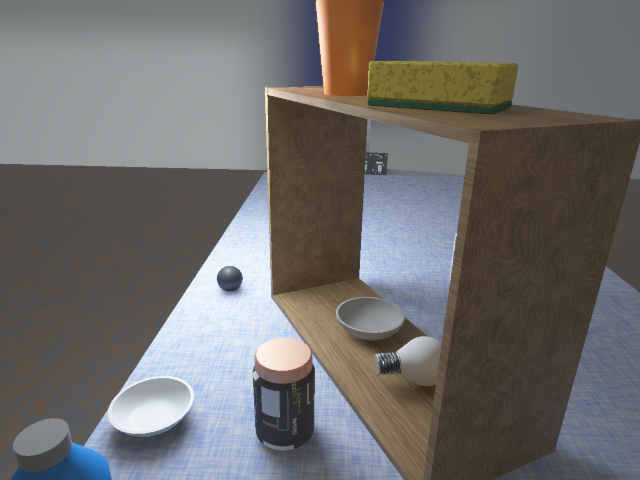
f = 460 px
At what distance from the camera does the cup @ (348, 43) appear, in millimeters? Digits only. 481
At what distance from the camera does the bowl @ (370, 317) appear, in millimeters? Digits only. 664
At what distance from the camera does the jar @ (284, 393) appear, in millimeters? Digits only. 421
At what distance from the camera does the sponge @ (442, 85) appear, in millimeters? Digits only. 371
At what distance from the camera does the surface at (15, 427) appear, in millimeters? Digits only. 1508
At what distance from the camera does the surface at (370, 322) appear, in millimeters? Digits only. 653
